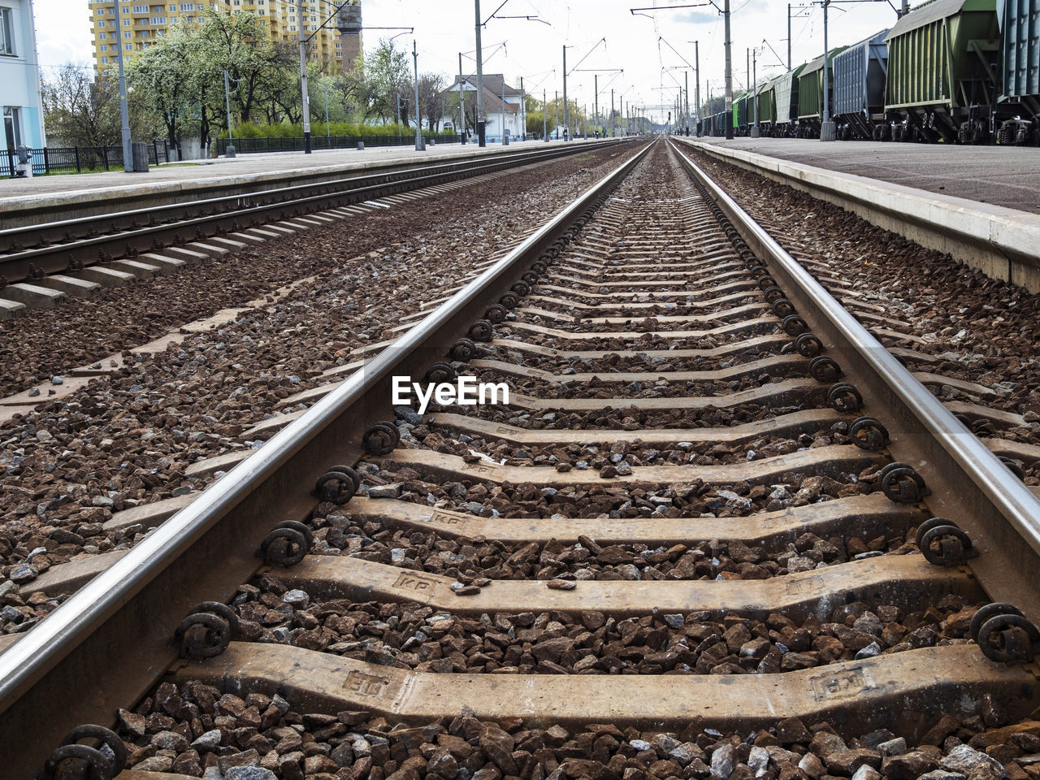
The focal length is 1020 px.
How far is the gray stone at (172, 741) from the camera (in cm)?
193.8
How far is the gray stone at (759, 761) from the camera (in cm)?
186.5
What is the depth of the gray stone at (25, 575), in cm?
280.5
